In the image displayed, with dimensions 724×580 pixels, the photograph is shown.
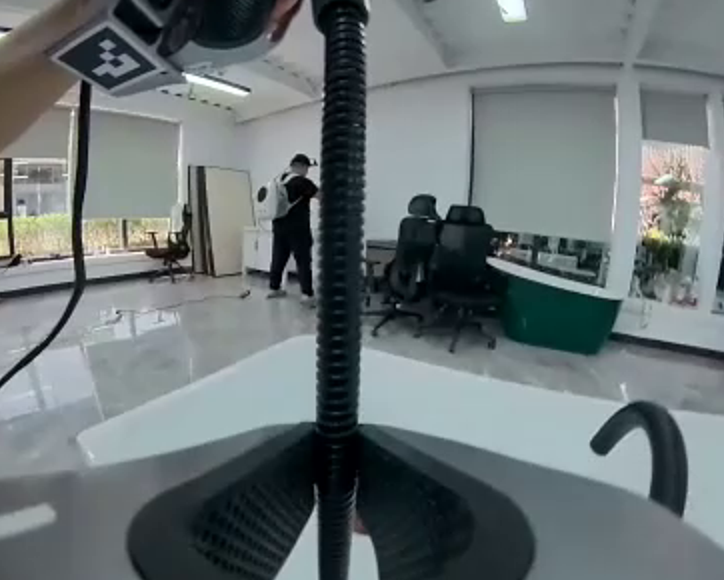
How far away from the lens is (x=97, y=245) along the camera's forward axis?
354.9cm

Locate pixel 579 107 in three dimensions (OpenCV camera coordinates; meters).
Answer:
(2.244, -1.831, 2.411)

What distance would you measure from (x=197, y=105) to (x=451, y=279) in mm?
4805

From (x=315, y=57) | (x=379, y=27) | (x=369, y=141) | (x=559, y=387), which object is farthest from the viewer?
(x=369, y=141)

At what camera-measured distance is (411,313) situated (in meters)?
2.806

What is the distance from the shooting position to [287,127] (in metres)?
4.172

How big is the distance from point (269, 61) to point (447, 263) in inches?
122.56

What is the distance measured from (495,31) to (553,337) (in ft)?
9.216

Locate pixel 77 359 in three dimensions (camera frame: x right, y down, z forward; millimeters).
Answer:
(-2027, 520, 1610)

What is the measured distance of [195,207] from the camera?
13.982ft

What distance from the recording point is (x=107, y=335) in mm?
2023

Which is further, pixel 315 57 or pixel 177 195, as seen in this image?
pixel 177 195

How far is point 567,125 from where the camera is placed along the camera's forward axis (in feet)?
8.268

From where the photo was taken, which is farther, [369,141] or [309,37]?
[369,141]

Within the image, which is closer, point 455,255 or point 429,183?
point 455,255

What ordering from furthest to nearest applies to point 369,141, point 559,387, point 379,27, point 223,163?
point 223,163 > point 369,141 > point 379,27 > point 559,387

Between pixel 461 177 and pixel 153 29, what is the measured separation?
135.55 inches

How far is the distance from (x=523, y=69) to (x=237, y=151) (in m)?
4.536

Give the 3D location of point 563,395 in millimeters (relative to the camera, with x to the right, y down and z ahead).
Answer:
(529, 278, 697)

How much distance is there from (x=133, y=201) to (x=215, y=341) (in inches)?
132.27

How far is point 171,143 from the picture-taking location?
13.212ft

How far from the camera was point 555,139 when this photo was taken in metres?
2.619

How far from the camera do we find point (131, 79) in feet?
0.442
